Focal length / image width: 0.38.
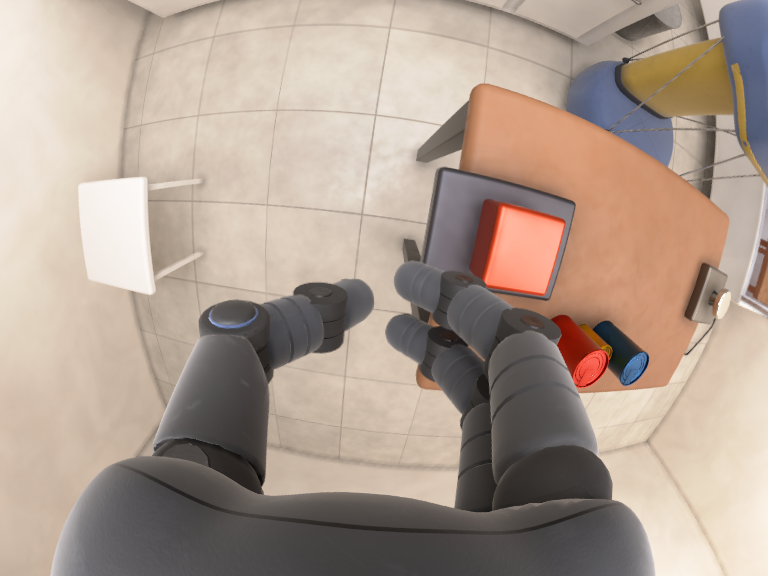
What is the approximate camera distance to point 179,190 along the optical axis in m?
1.018

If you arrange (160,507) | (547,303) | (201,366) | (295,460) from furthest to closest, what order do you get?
(295,460) > (547,303) > (201,366) > (160,507)

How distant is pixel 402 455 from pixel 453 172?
68.35 inches

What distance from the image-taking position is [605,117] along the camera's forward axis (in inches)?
27.36

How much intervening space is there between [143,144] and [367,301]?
153.9 centimetres

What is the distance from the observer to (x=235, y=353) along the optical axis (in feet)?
0.245

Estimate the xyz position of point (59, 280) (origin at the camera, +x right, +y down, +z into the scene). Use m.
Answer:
(-1.406, -0.032, 0.688)

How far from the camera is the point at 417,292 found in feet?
0.435

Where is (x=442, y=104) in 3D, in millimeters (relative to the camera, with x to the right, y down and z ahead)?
(213, -667, 898)

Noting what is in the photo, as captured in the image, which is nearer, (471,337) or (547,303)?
(471,337)

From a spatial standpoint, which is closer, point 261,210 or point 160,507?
point 160,507

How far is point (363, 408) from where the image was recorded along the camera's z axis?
1418 millimetres

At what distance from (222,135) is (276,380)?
46.33 inches

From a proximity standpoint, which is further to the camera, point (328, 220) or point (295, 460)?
point (295, 460)

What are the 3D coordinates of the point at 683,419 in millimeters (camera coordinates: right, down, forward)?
(2556, 1122, 1335)

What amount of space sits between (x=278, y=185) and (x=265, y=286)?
430 mm

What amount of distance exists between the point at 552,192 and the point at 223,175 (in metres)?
1.165

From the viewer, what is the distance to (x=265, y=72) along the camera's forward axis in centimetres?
84.6

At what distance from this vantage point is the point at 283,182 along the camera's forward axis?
1.017 m

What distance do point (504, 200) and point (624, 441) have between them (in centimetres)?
277.4

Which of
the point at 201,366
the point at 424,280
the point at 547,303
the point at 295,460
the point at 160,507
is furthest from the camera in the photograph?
the point at 295,460

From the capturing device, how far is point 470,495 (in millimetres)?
64

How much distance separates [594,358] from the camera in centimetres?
26.2
